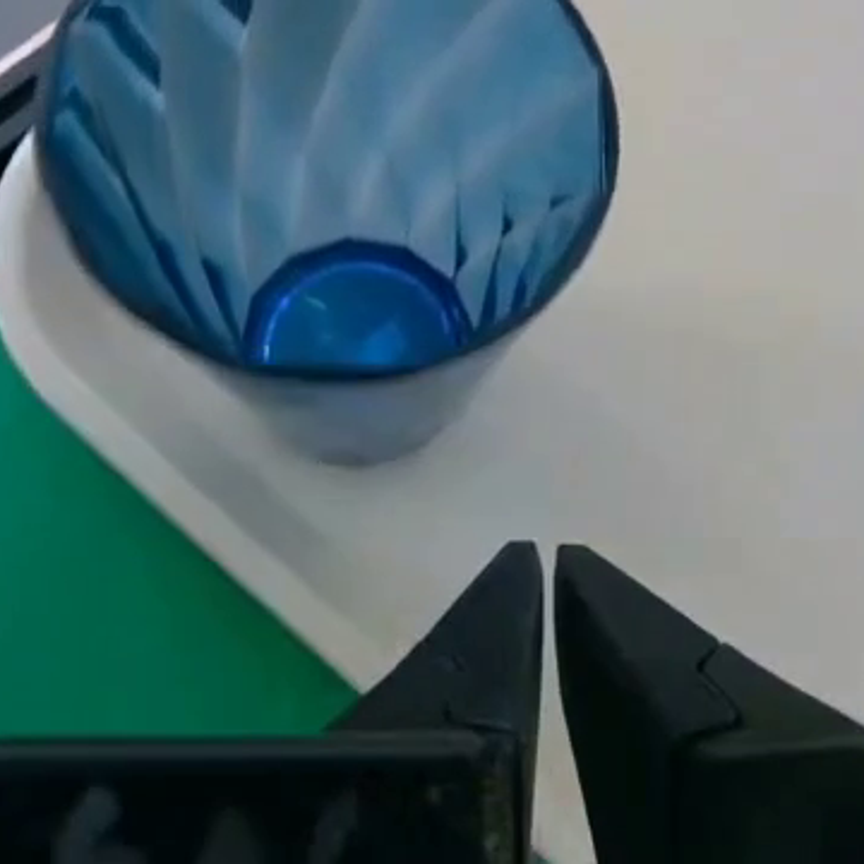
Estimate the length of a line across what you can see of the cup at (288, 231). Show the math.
Real size: about 7.8 cm
Endpoints: (68, 231), (596, 231)
Apparent size = 596 - 68 = 528 px
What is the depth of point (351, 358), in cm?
22.5
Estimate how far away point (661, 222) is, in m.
0.253
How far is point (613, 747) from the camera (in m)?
0.077
